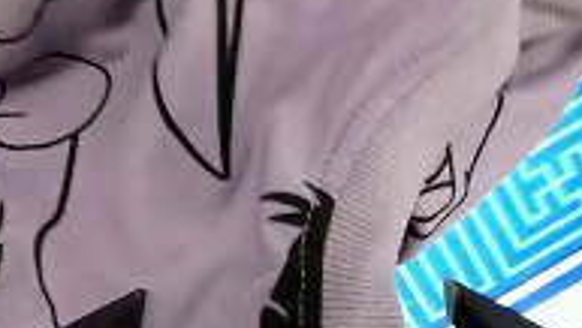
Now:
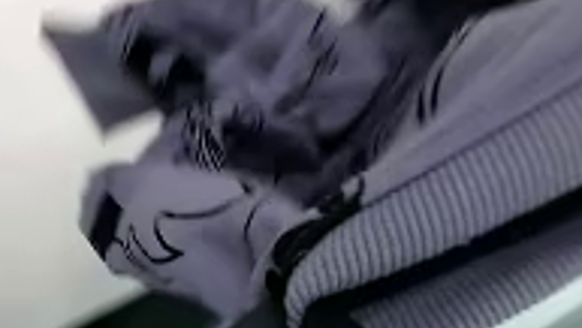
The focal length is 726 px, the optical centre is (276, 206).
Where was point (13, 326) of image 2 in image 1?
out of view
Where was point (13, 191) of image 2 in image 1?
out of view
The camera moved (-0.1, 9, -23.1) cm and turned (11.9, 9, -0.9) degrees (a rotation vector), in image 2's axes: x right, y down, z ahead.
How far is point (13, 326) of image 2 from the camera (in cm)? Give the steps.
Match in image 1: out of view, so can't triangulate
Depth ≈ 45.3 cm
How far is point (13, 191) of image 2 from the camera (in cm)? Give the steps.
Match in image 1: out of view, so can't triangulate
Depth ≈ 46.2 cm
